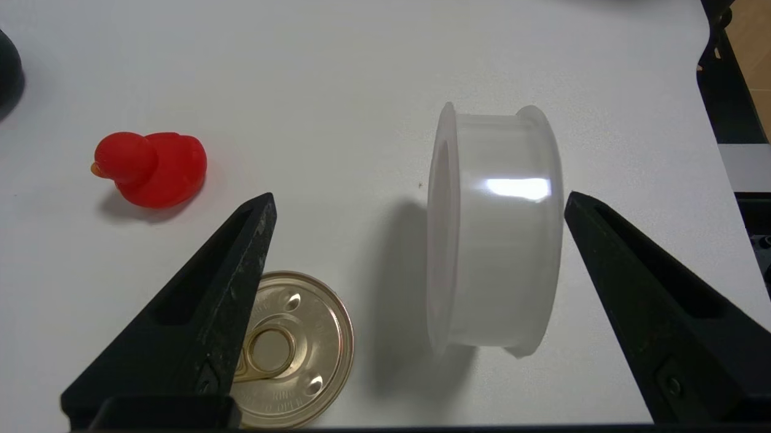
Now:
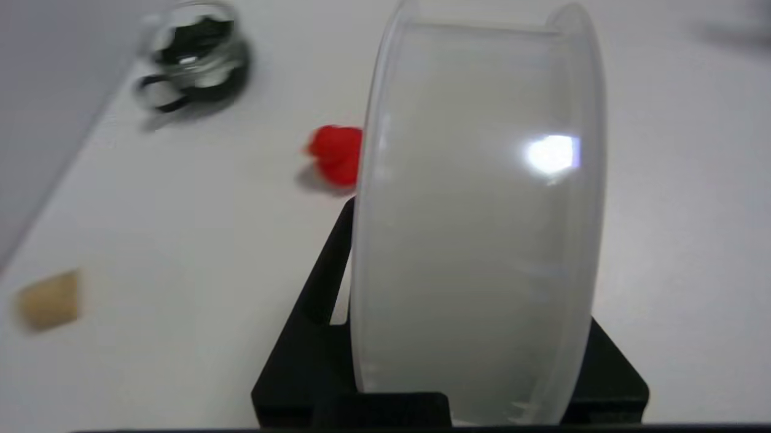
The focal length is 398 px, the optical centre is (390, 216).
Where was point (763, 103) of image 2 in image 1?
[613, 57]
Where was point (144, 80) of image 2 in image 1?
out of view
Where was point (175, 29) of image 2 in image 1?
out of view
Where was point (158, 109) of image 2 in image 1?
out of view
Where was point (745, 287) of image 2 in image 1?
hidden
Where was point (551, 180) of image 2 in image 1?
moved
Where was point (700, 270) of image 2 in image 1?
hidden
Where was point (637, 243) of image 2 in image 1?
hidden
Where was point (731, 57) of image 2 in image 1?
[578, 14]
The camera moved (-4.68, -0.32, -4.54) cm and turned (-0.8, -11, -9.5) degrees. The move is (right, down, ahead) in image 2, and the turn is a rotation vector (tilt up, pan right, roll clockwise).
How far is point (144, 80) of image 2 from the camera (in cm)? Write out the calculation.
Same point in image 1: out of view, so can't triangulate
Depth by eye ≈ 32.0 cm
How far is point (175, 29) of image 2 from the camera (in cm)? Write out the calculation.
Same point in image 1: out of view, so can't triangulate
Depth by eye ≈ 32.4 cm
